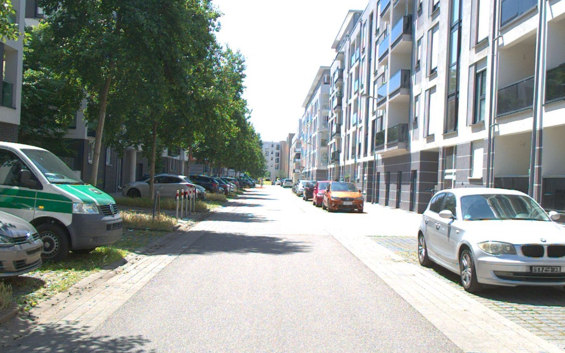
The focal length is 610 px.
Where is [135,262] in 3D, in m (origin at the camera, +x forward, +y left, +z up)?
(10.99, 2.67, -1.49)

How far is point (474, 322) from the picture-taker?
662cm

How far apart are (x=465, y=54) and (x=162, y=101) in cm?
1294

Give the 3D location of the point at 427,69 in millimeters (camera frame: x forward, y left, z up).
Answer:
(30159, -7188, 5043)

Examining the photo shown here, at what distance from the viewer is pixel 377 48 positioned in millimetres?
45492

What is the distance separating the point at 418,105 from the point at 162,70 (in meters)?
16.6

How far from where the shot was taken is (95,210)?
405 inches

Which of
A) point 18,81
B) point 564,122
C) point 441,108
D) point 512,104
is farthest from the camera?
point 441,108

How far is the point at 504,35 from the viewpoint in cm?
2023

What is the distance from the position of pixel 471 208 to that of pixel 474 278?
9.95 feet

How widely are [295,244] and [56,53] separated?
846 centimetres

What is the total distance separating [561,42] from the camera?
1706cm

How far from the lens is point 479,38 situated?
2297 cm

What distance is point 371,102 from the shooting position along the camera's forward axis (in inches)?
1826

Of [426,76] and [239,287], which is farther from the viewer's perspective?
[426,76]

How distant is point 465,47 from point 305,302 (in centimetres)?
1928

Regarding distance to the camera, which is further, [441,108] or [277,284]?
[441,108]

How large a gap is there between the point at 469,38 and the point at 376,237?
427 inches

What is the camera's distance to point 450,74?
2676cm

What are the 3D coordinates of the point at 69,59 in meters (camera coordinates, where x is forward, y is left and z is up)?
(17.64, 6.22, 3.28)

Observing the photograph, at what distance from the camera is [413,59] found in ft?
108

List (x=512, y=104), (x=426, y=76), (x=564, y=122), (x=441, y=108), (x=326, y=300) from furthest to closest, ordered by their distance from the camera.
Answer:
(x=426, y=76) > (x=441, y=108) > (x=512, y=104) > (x=564, y=122) > (x=326, y=300)

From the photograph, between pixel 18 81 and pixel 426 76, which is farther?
pixel 426 76
